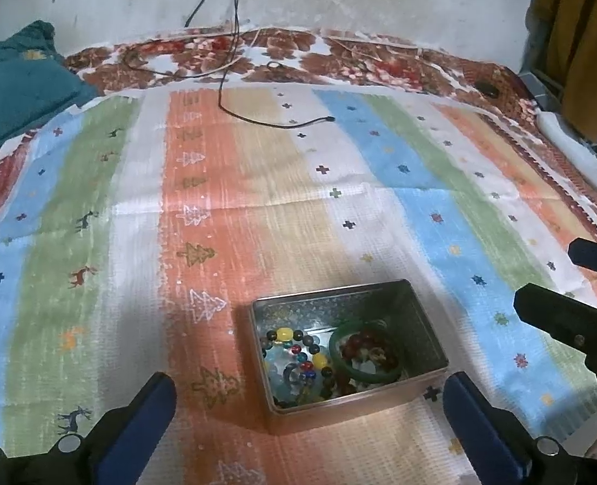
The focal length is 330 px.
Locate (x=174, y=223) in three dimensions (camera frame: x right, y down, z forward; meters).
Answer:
(-0.147, -0.025, 0.377)

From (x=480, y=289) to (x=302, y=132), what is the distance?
1.273 feet

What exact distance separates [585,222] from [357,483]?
2.544 ft

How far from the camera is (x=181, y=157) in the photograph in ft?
1.556

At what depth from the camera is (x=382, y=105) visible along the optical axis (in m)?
0.728

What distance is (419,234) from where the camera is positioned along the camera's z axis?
42.3cm

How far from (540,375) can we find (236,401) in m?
0.335

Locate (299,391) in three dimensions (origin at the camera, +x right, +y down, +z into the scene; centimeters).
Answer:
(0.0, 12.4, 25.7)

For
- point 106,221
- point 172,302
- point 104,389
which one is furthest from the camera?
point 106,221

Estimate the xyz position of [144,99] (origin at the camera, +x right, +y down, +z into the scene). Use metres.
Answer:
(-0.324, -0.313, 0.606)

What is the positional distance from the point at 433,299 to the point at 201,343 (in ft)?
0.819

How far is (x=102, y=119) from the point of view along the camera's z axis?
0.546 metres

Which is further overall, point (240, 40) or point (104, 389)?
point (240, 40)

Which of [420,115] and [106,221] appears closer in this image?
[106,221]

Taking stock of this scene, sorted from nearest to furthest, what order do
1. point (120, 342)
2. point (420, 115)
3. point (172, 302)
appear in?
1. point (120, 342)
2. point (172, 302)
3. point (420, 115)

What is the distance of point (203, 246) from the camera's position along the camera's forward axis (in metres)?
0.358

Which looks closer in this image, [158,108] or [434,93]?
[158,108]

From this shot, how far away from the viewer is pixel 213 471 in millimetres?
199

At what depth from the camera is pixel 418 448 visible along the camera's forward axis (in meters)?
0.227

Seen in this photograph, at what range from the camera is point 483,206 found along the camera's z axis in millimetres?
501

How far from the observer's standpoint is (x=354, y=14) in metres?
0.911

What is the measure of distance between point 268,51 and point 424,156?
560 mm

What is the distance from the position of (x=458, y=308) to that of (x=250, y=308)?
241 mm
